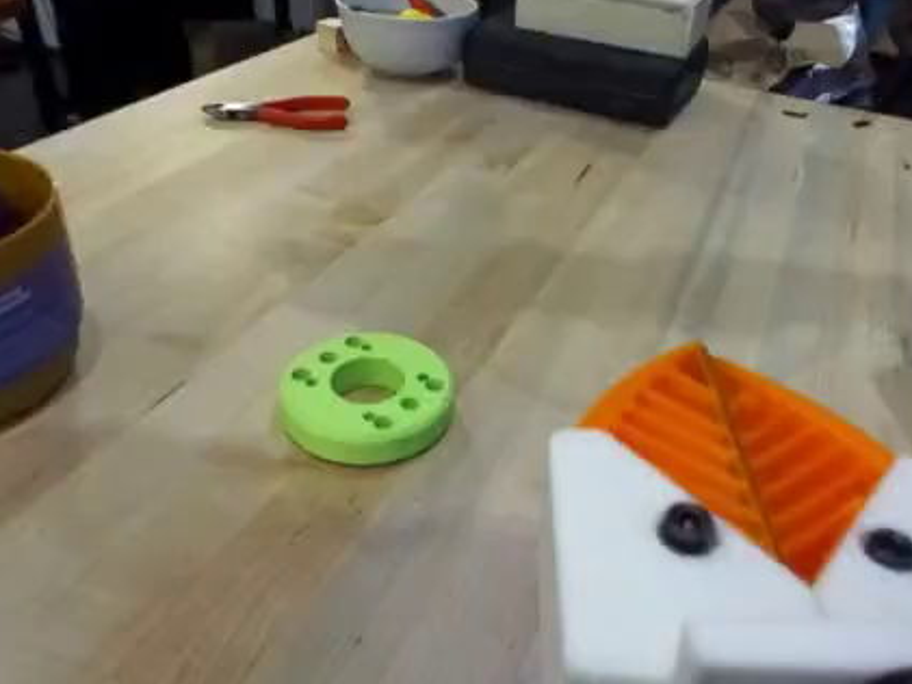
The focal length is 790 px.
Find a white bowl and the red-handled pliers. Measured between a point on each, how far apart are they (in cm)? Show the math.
White bowl: at (410, 48), depth ≈ 81.9 cm
Red-handled pliers: at (313, 113), depth ≈ 73.7 cm
Offset across the image ≈ 12.1 cm
Depth offset = 81.9 - 73.7 = 8.2 cm
Total distance = √(offset across the image² + depth offset²) = √(12.1² + 8.2²) = 14.6 cm
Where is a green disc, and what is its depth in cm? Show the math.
Position in the image: (356, 429)
Edge pixels: (280, 399), (453, 399)
Apparent size = 453 - 280 = 173 px
Actual size ≈ 8.6 cm
Distance from the camera = focal length × actual size / apparent size = 790 × 8.6 / 173 = 39.3 cm
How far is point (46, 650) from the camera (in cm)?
29.7
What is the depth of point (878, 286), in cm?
57.3
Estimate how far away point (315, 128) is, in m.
0.727
